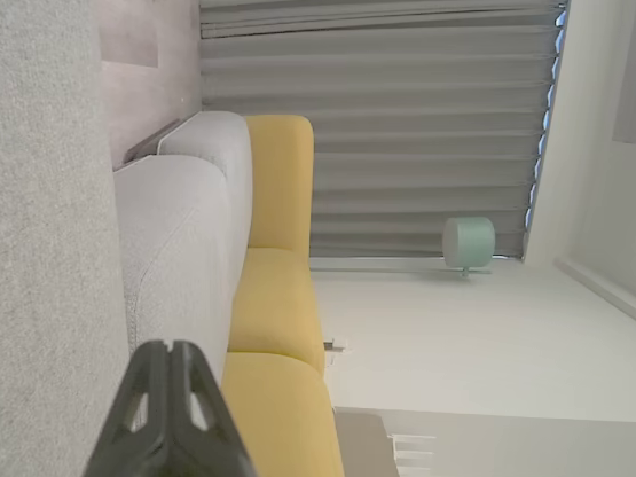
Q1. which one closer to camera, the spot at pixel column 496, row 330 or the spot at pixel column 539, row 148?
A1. the spot at pixel column 496, row 330

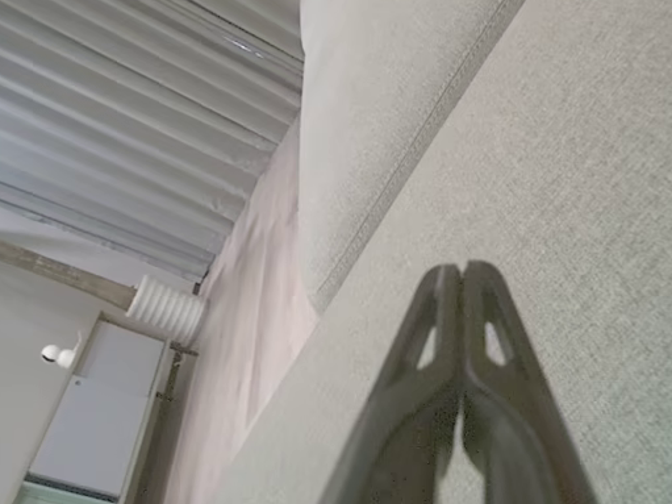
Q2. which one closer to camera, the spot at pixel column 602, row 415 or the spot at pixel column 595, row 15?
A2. the spot at pixel column 602, row 415

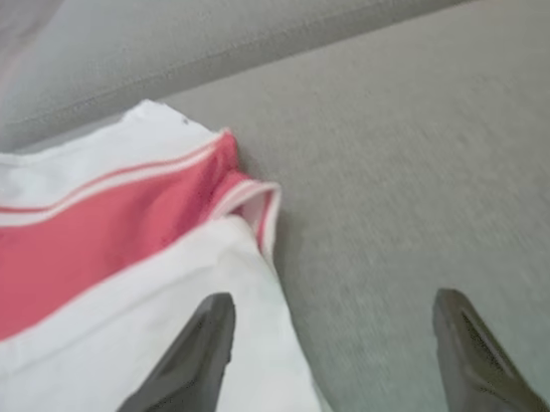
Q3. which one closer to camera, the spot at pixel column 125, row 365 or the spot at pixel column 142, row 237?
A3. the spot at pixel column 125, row 365

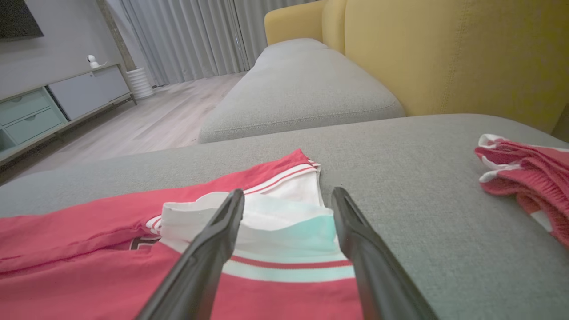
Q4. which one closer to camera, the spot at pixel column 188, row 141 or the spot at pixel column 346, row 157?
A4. the spot at pixel column 346, row 157

